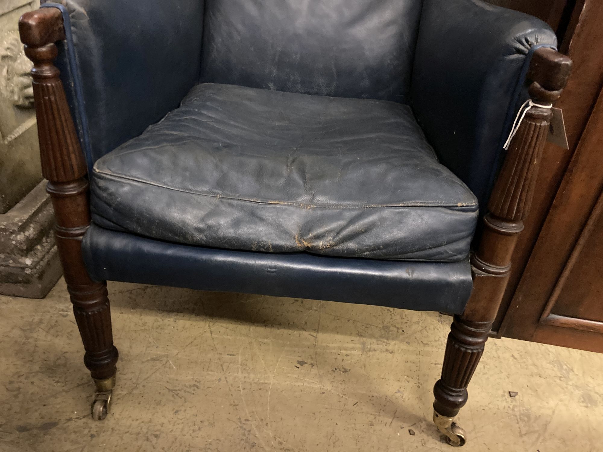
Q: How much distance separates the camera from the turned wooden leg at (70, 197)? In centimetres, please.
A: That's 103.7cm.
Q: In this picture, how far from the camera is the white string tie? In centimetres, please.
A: It's roughly 97.3cm from the lens.
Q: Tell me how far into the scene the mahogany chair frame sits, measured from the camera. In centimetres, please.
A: Close to 105.0cm.
